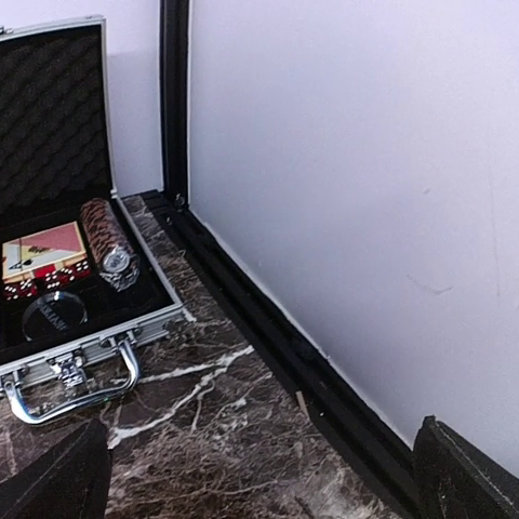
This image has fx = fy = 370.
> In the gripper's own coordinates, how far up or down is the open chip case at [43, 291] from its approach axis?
Down 70 mm.
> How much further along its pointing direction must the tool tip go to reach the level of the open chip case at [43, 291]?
About 200 mm.
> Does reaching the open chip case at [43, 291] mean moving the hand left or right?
Left.
